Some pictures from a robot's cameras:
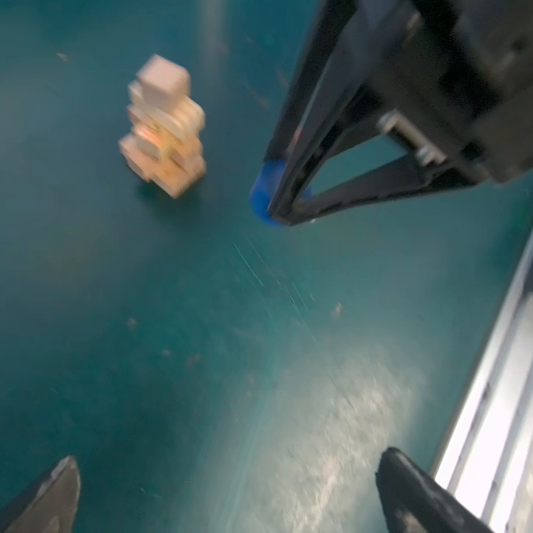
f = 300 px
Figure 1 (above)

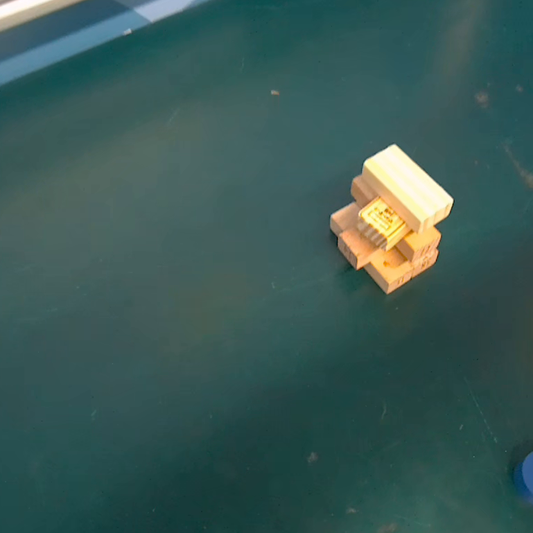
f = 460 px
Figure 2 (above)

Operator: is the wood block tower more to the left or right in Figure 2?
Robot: right
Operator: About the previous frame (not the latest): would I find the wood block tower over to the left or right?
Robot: left
